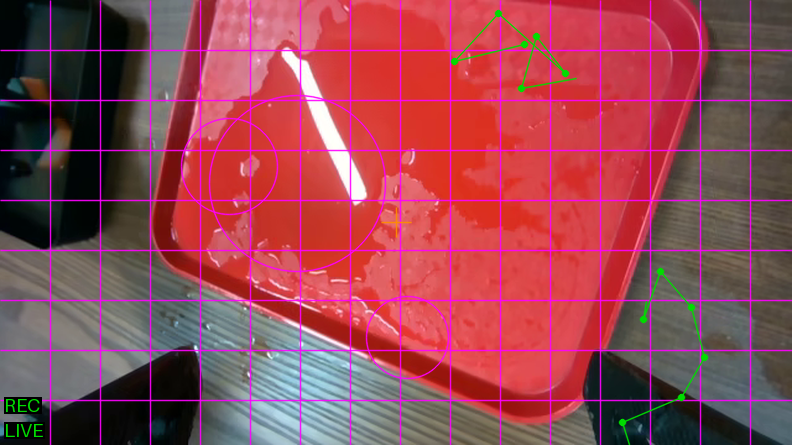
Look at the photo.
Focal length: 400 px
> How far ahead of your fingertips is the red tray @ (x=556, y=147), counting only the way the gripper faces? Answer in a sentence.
The remaining forward travel before the fingers are even with the red tray @ (x=556, y=147) is 20.3 cm.
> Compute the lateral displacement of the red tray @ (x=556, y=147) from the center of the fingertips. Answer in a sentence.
To line the gripper up with the red tray @ (x=556, y=147), it needs to move 11.2 cm to the right.
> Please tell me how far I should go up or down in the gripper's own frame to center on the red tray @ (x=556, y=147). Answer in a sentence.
In the end effector frame, the vertical misalignment between the approach axis and the red tray @ (x=556, y=147) is 0.2 cm up.
